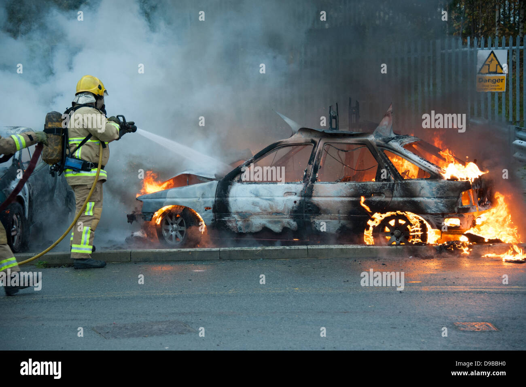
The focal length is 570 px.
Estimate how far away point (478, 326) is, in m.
4.152
